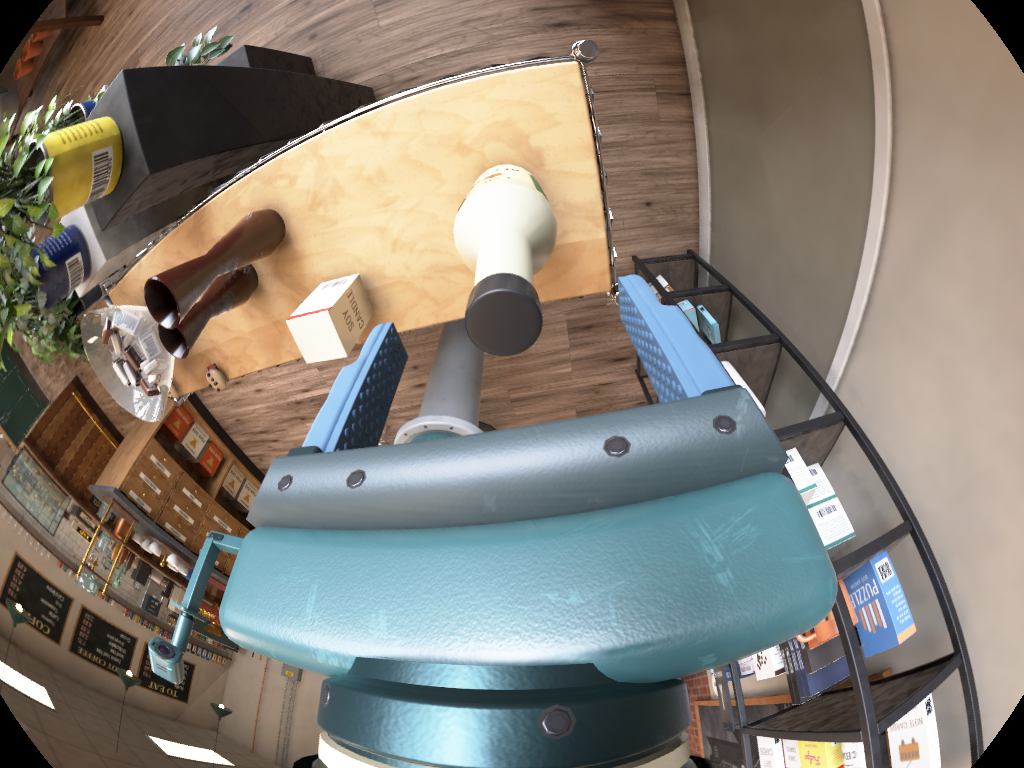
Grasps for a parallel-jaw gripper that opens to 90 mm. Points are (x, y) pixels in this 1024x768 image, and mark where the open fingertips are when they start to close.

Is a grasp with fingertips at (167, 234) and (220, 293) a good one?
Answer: No

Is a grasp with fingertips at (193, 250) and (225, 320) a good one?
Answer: No

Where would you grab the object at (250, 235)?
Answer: [[165, 254], [200, 318]]

